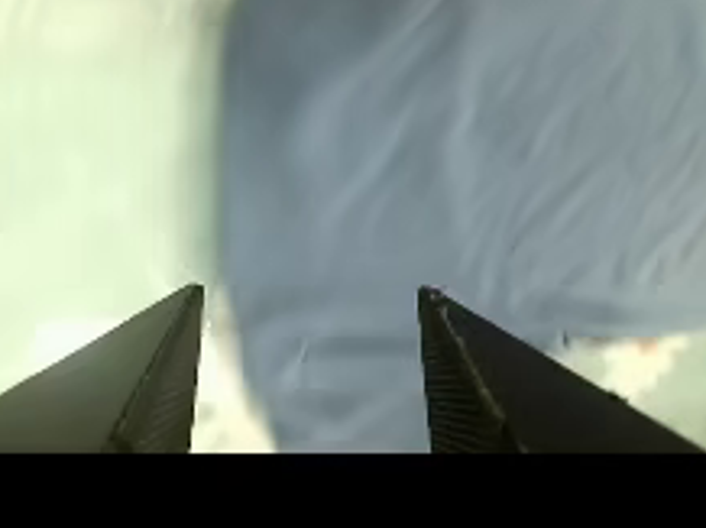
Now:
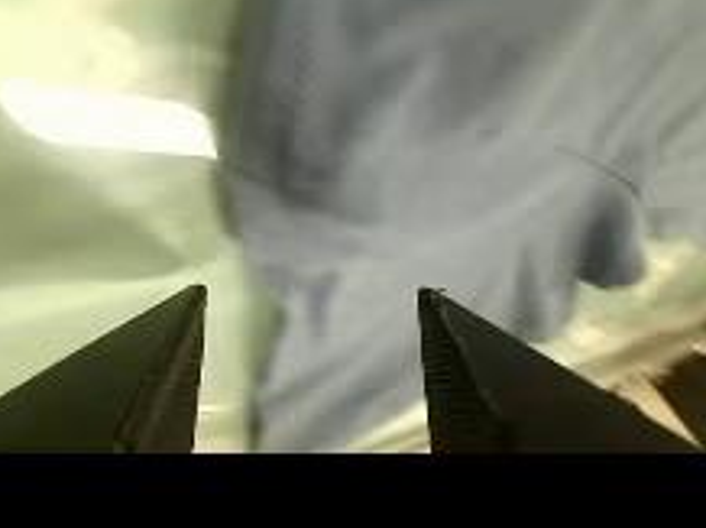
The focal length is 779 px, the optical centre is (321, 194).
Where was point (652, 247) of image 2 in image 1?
hidden
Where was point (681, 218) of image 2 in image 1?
hidden
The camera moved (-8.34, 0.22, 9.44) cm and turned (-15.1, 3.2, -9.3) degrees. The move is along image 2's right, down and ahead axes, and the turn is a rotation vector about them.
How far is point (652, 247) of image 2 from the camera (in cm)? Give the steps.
In image 1: hidden, so can't triangulate
Depth by eye ≈ 39.4 cm
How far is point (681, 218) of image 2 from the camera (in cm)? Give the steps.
In image 1: hidden, so can't triangulate
Depth by eye ≈ 38.6 cm
